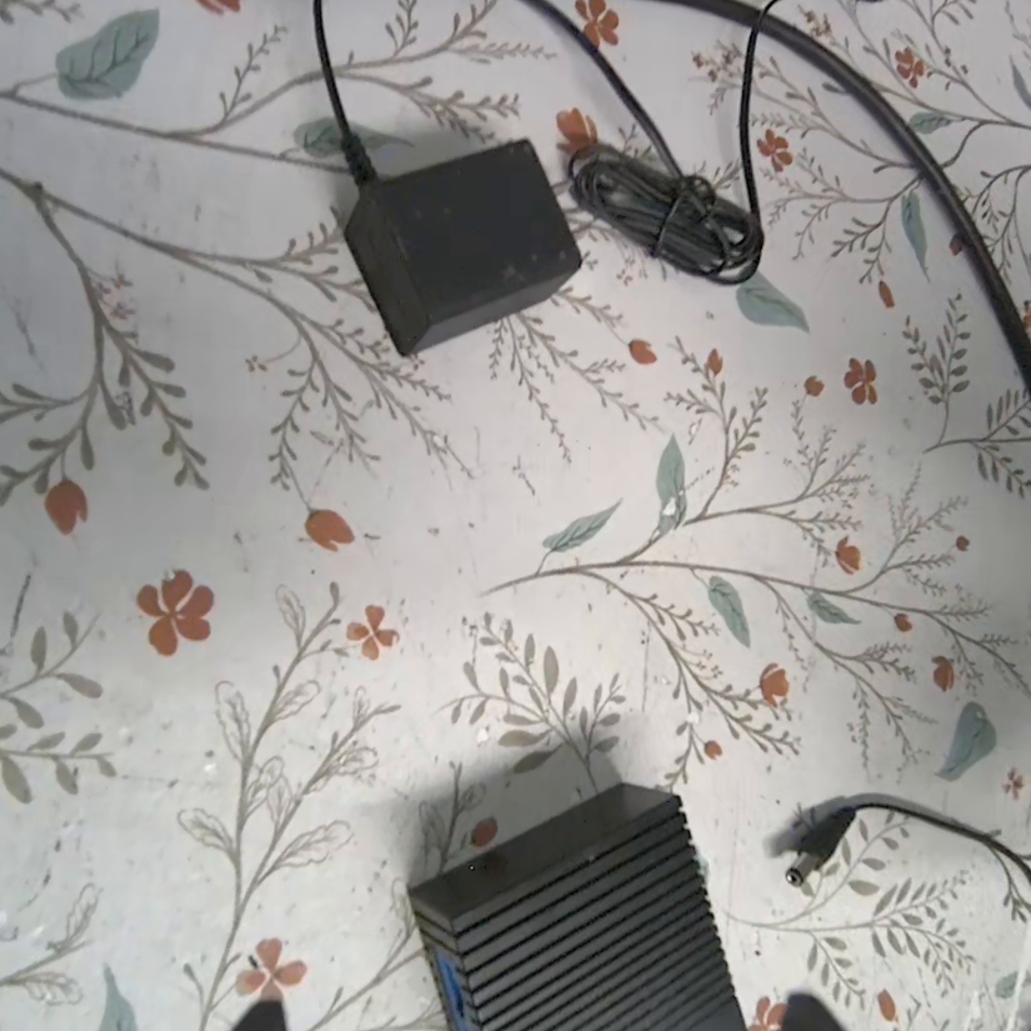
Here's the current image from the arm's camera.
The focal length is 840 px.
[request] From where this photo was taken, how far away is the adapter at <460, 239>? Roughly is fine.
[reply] about 21 cm
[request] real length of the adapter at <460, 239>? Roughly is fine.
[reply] about 5 cm
